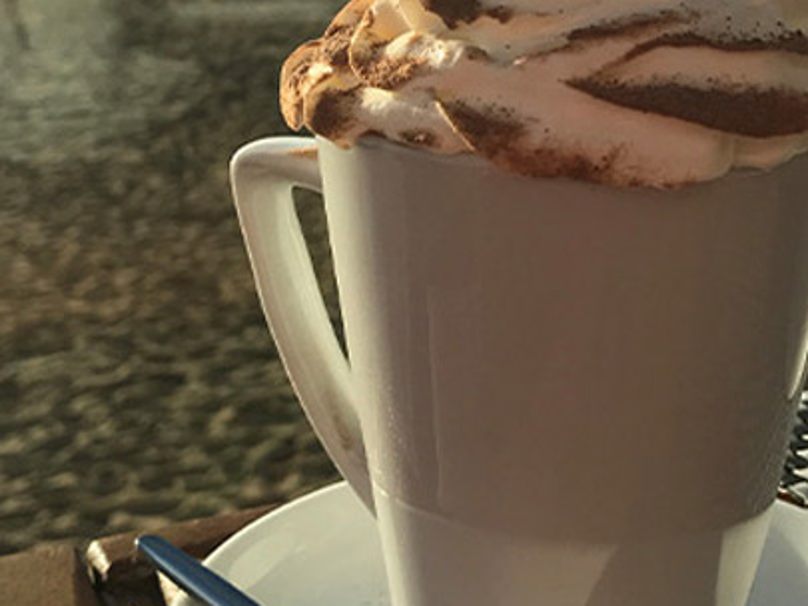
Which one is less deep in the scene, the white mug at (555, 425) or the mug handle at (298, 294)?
the white mug

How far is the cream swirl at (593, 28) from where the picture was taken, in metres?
0.336 metres

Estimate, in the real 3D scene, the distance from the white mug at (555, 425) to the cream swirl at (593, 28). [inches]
2.5 inches

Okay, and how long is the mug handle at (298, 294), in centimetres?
7.3 centimetres

